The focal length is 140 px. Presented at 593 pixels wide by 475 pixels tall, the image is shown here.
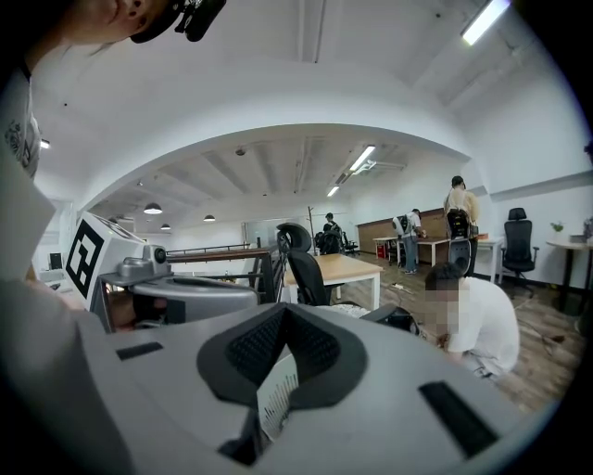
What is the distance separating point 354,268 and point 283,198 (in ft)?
14.675

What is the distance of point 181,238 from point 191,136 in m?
5.772

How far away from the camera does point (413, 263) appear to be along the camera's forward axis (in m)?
2.425

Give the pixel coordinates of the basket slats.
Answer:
(275, 398)

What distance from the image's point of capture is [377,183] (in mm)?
4095

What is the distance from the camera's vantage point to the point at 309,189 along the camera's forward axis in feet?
16.770

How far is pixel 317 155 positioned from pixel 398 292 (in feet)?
12.065

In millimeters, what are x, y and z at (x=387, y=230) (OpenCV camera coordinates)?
(3085, -210, 3956)

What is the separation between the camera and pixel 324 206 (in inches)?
202.55

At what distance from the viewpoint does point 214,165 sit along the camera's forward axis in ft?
11.235

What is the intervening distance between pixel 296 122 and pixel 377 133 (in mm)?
874

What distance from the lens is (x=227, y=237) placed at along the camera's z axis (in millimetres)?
5196

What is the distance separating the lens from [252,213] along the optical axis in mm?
5171

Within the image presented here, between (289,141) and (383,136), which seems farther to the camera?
(289,141)

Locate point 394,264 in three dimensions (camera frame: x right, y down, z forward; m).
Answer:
(2.749, 0.741, 3.210)

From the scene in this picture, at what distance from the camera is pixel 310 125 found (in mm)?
1078

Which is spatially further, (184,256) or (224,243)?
(224,243)

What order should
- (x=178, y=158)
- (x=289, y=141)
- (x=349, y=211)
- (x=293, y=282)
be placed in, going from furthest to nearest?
1. (x=349, y=211)
2. (x=289, y=141)
3. (x=178, y=158)
4. (x=293, y=282)
